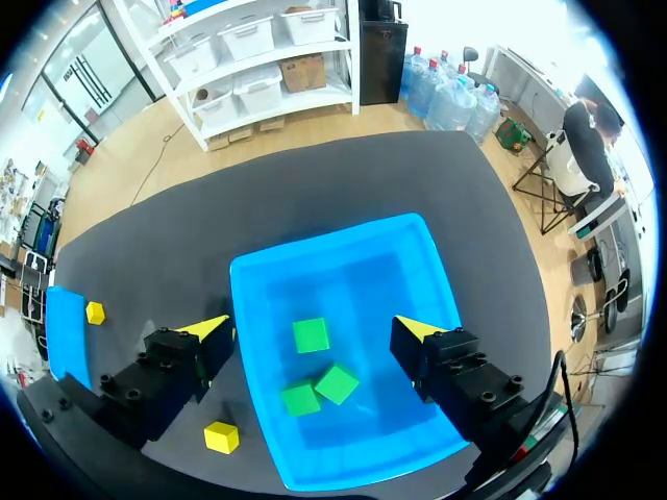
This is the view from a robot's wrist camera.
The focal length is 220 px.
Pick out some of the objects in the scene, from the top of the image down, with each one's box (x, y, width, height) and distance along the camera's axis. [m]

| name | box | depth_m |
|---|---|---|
| cardboard box | [279, 53, 46, 40] | 1.109 |
| large water bottle | [407, 59, 33, 60] | 0.997 |
| white storage bin | [233, 64, 49, 51] | 1.028 |
| white shelf | [200, 76, 152, 63] | 1.224 |
| large water bottle | [424, 76, 52, 54] | 0.900 |
| white storage bin | [192, 78, 47, 49] | 1.065 |
| blue plastic tray | [230, 214, 237, 278] | 0.225 |
| green cube | [293, 318, 36, 35] | 0.179 |
| green cube | [315, 364, 45, 41] | 0.163 |
| green cube | [281, 379, 40, 38] | 0.162 |

